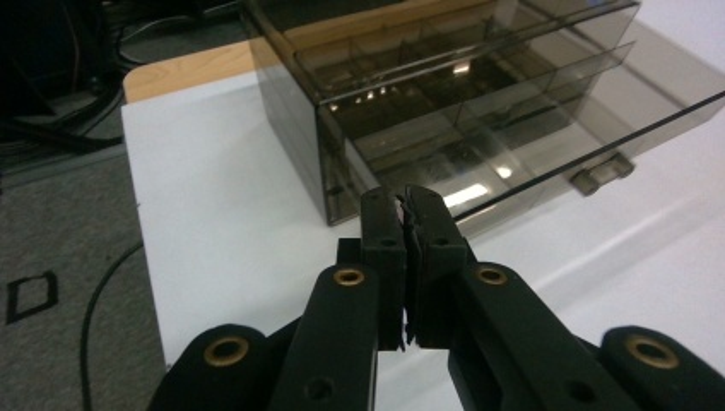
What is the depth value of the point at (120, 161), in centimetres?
114.2 cm
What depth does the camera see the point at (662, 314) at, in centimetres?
22.5 cm
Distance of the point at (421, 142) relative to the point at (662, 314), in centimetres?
18.1 cm
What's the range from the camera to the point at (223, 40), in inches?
63.1 in
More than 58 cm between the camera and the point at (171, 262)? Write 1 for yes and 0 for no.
0
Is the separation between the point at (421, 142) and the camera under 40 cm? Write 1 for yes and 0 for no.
1
